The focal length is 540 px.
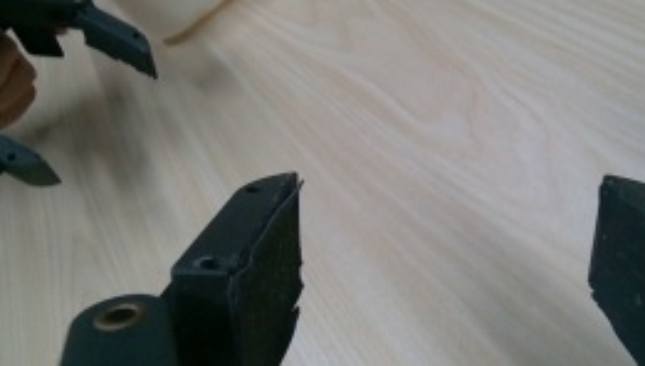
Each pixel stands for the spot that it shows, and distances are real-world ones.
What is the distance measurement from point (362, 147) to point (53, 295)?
167mm

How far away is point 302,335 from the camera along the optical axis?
7.48 inches

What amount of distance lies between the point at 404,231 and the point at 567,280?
0.196 feet

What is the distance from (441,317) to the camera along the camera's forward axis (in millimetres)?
166

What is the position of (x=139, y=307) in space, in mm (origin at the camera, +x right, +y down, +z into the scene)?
(-23, 16, 71)

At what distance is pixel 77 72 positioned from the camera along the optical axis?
1.372 feet

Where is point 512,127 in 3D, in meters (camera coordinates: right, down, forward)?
(0.071, -0.021, 0.191)

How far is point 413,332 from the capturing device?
0.17 m

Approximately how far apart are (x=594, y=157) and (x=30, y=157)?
221 mm

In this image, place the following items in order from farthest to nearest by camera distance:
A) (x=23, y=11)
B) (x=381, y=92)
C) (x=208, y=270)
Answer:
(x=23, y=11) > (x=381, y=92) > (x=208, y=270)

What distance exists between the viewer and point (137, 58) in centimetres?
27.3

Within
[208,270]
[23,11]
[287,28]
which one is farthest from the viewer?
[287,28]

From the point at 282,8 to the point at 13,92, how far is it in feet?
0.51

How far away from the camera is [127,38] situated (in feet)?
0.88

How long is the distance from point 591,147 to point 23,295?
0.896 ft

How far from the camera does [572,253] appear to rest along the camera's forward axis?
15.5 centimetres

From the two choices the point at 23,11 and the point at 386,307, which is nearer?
the point at 386,307

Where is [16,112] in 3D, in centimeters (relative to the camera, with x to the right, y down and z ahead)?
(-17.4, -4.1, 33.2)

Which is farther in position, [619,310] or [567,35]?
[567,35]

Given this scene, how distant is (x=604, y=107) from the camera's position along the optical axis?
6.92 inches

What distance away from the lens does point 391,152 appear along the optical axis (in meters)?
0.22

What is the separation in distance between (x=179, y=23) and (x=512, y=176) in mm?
254

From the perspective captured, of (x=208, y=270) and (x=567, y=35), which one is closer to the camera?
(x=208, y=270)
